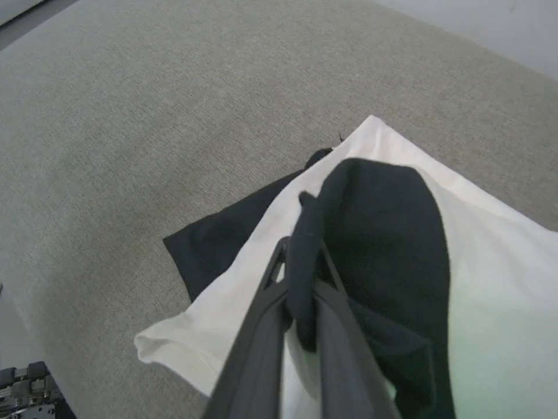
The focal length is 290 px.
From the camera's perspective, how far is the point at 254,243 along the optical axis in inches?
7.33

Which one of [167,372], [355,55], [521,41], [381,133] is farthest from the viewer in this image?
[521,41]

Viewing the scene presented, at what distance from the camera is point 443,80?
239 mm

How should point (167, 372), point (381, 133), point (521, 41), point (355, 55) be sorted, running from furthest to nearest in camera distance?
point (521, 41) > point (355, 55) > point (381, 133) > point (167, 372)

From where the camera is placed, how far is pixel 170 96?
25.9 cm

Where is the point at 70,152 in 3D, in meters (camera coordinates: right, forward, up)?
(-0.178, 0.253, 0.048)

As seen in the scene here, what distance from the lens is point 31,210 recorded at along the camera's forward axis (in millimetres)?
238

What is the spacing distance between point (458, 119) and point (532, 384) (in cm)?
18.4

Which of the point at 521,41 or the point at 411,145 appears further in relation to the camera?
the point at 521,41

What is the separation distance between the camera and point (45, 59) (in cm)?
31.9

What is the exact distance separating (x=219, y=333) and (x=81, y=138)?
0.212 metres

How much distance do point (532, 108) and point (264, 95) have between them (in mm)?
225

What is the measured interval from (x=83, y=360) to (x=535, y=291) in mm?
277

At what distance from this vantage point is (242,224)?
19.7 cm

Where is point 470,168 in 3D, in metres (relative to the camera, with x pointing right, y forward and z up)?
(0.136, 0.194, 0.029)

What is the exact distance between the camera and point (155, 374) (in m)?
0.172

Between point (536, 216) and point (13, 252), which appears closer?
point (536, 216)

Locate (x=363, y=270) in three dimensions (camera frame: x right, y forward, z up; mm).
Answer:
(45, 150, -33)

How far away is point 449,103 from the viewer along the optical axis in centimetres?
22.5

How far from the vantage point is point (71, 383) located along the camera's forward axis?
0.179 m

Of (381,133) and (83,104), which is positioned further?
(83,104)

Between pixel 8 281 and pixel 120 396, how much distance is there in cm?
12.9

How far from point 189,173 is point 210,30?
0.589ft
